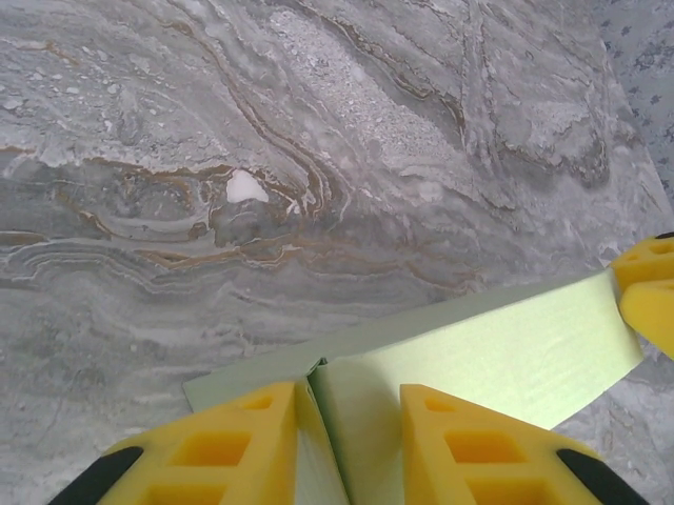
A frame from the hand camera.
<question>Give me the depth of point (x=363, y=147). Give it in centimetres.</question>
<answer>26.0 cm</answer>
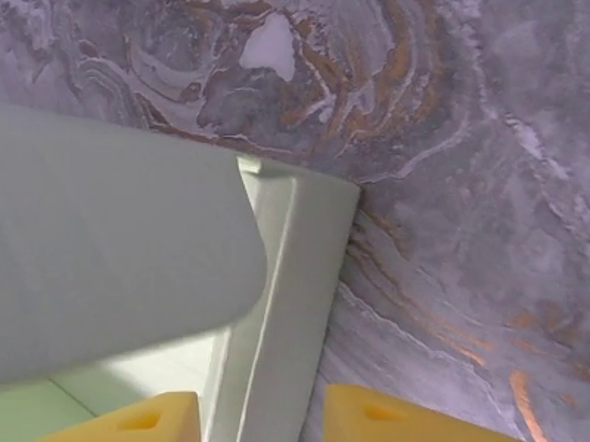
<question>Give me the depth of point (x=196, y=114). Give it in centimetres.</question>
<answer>18.1 cm</answer>
